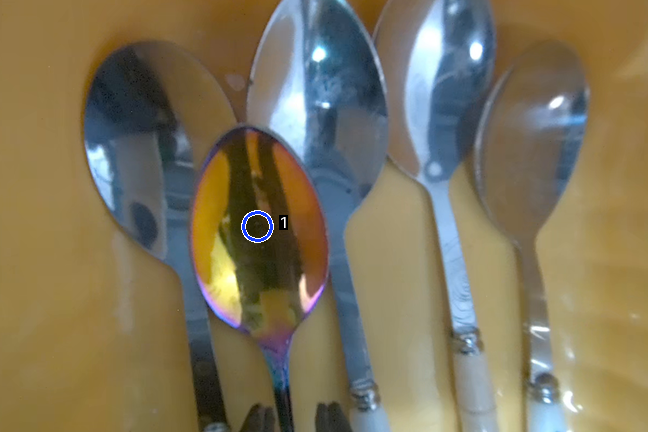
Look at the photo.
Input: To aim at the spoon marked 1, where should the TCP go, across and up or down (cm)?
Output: 0.8 centimetres to the left, 4.8 centimetres up.
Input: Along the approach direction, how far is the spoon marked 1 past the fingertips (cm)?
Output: Approx. 1.1 centimetres.
